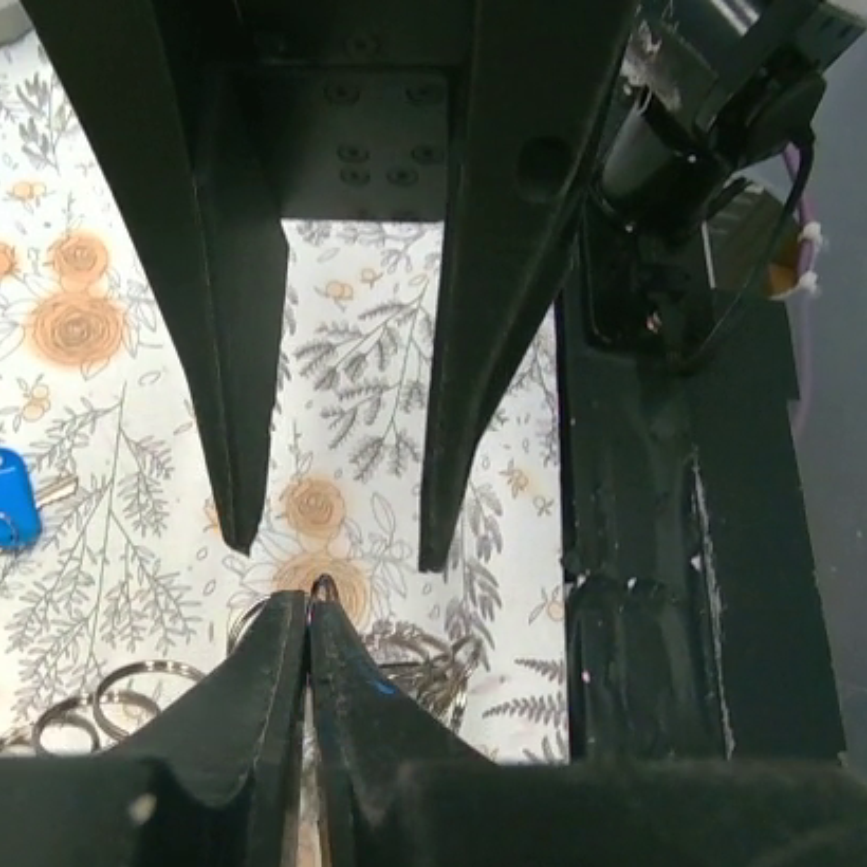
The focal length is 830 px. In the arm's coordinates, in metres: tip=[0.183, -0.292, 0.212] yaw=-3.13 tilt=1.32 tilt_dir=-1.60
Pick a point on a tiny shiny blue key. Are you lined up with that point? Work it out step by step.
Tiny shiny blue key: pixel (9, 517)
Spot straight below the gripper: (251, 770)
Gap right in the picture ~ -0.104 m
Gap up in the picture ~ 0.098 m
Picture right, in the arm's axes = (cos(yaw), sin(yaw)) = (cos(-3.13), sin(-3.13)) = (-1.000, -0.012)
Picture up, in the arm's axes = (-sin(yaw), cos(yaw)) = (0.012, -1.000)
Move = gap right * picture right + gap up * picture up = -0.104 * (-1.000, -0.012) + 0.098 * (0.012, -1.000) = (0.105, -0.097) m
Target = tip + move = (0.183, -0.292) + (0.105, -0.097) = (0.288, -0.389) m
Length of the move = sqrt(0.105**2 + (-0.097)**2) = 0.143 m
Lined up (within 0.02 m)? 0.143 >= 0.02, so no
